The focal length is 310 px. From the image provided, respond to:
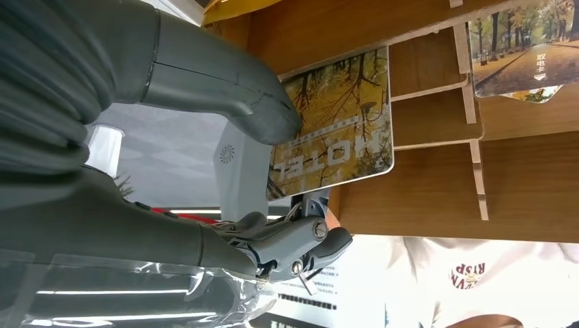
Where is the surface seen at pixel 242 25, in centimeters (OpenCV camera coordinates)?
(-2.3, -6.9, 15.2)

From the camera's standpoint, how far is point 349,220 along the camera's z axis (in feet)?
0.748

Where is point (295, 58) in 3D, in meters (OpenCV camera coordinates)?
(0.003, -0.045, 0.130)

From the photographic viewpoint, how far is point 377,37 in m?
0.106

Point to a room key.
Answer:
[334, 126]

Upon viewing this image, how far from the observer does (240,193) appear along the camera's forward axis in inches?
53.93

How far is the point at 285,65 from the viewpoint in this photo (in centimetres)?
13.2

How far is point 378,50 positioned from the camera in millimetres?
110

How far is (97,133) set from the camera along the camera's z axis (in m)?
3.072

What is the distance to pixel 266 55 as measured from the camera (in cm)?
14.2

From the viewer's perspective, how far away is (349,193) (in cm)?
23.5
